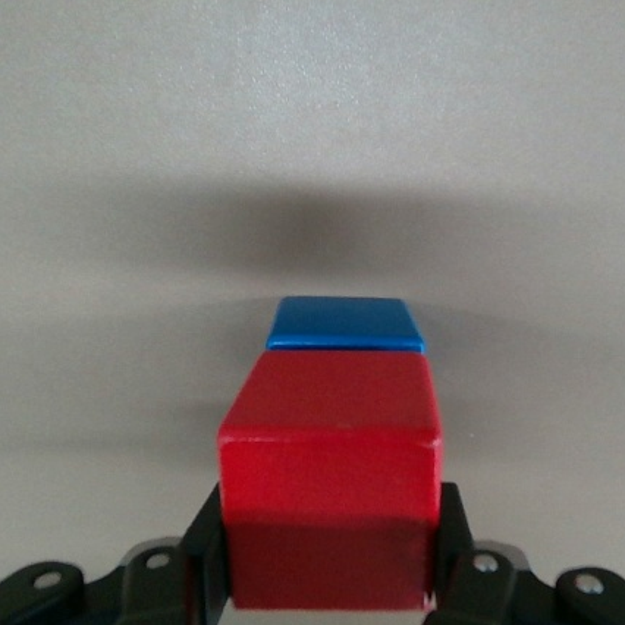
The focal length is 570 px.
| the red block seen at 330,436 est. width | 2 in |
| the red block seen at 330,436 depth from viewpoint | 5 in |
